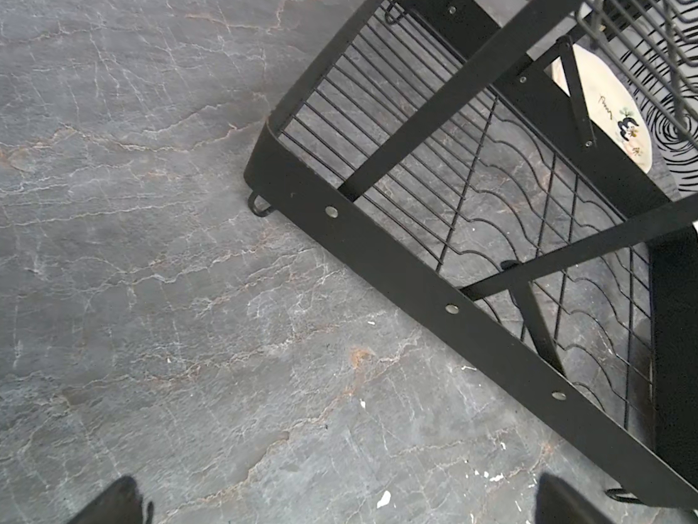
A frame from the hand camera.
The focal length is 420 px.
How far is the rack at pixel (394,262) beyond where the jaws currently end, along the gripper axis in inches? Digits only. 6.6
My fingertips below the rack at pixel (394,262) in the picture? yes
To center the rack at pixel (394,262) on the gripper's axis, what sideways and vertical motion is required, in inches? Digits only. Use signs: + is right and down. [+1.4, +1.3]
